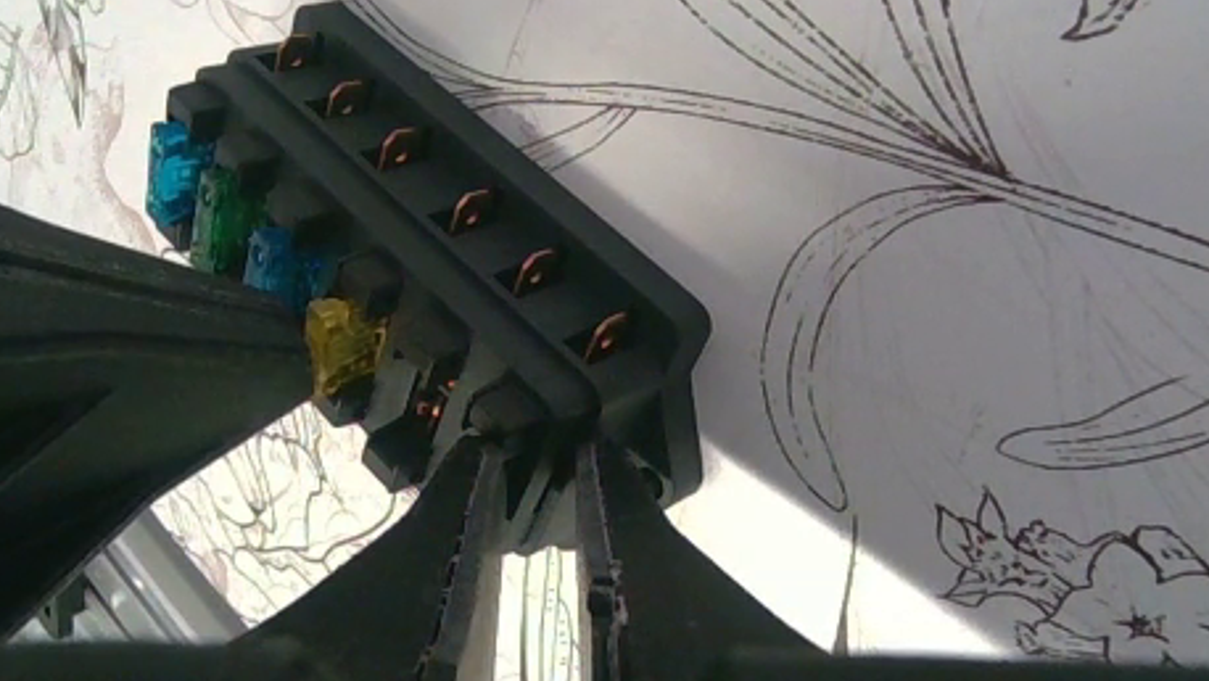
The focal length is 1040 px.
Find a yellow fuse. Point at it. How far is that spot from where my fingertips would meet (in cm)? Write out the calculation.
Where the fingertips would meet: at (512, 464), depth ~ 14.9 cm
Yellow fuse: at (341, 339), depth ~ 15.3 cm
Forward = object depth - fingertip depth = 15.3 - 14.9 = 0.4 cm
Right of the fingertips ~ -2.5 cm
Down from the fingertips ~ -1.8 cm
Total distance = sqrt(forward**2 + right**2 + down**2) = sqrt(0.4**2 + (-2.5)**2 + (-1.8)**2) = 3.1 cm
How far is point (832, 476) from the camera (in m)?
0.142
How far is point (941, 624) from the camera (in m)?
0.137
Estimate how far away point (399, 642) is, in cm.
7.6
